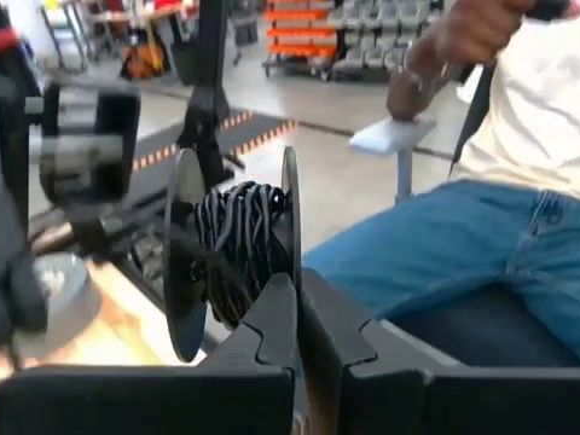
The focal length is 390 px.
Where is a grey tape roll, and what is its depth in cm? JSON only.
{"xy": [62, 271], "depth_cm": 51.2}
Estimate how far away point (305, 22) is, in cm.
358.0
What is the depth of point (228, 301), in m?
0.127
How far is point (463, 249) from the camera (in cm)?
65.5
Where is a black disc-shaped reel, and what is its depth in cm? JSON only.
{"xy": [186, 284], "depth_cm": 13.6}
